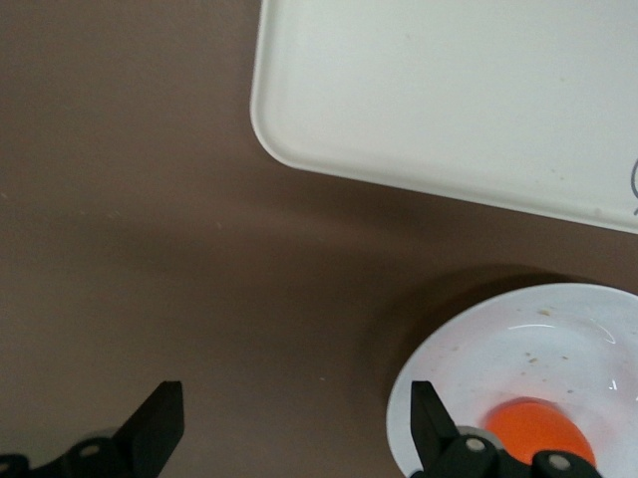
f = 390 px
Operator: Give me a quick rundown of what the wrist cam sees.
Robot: A pale, flat tray-like item with rounded corners is at the upper right, partly out of frame, on a brown surface. Below it is a round white dish with a rounded orange object and some small specks in it. Two black gripper fingers come in from the bottom edge, the right one overlapping the dish.
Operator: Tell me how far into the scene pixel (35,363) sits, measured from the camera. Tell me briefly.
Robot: 324 mm or so.
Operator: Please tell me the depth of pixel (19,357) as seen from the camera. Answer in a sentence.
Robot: The depth is 323 mm.
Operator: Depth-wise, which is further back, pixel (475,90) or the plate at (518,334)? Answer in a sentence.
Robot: The plate at (518,334) is the more distant one.
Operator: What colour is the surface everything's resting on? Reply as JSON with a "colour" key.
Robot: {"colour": "brown"}
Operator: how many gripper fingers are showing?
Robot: Two gripper fingers are showing.
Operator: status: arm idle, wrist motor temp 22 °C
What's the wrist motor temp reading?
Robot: 22 °C
